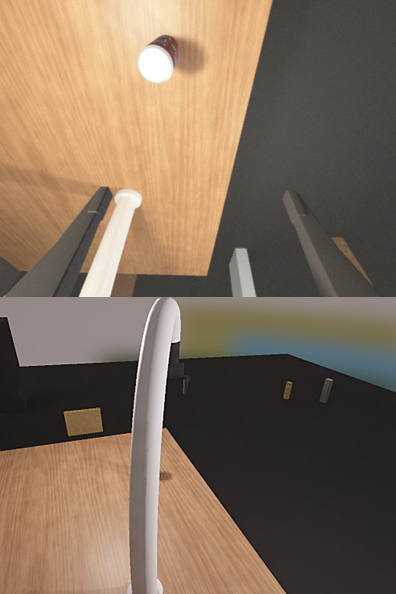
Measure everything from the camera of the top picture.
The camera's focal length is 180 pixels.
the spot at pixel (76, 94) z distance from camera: 43 centimetres
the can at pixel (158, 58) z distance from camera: 26 centimetres
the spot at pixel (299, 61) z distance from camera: 102 centimetres
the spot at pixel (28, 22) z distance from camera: 35 centimetres
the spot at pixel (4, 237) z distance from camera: 83 centimetres
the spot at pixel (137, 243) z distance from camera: 87 centimetres
